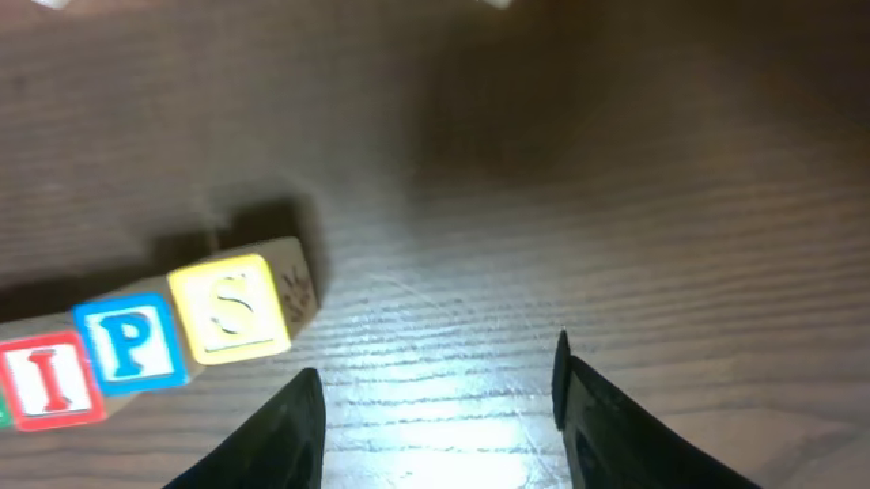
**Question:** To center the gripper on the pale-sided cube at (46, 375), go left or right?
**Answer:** left

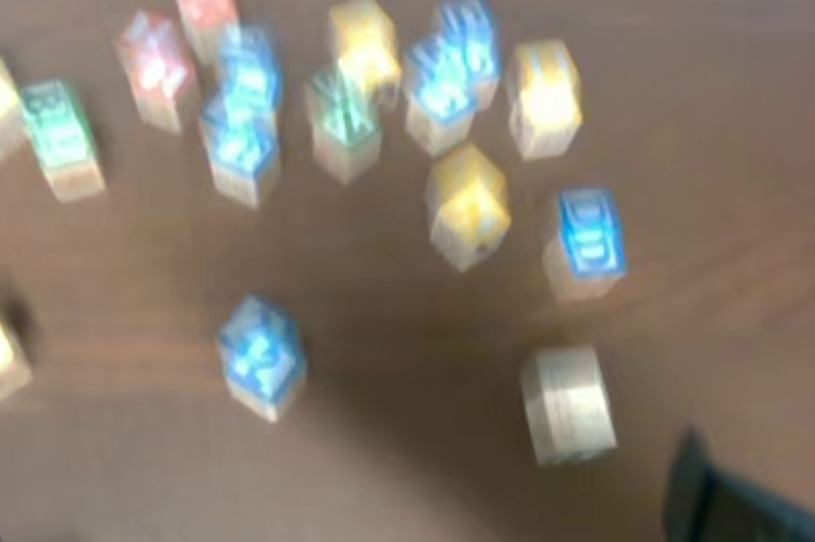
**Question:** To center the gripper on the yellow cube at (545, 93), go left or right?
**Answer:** right

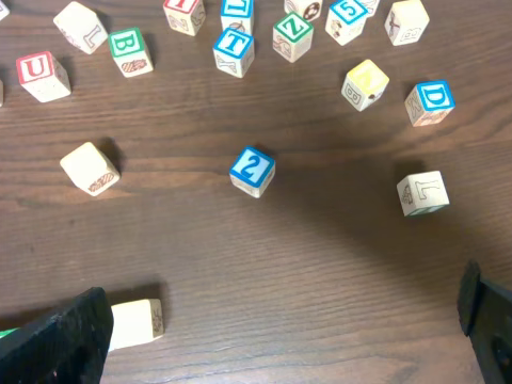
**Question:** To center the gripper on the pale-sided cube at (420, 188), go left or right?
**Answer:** right

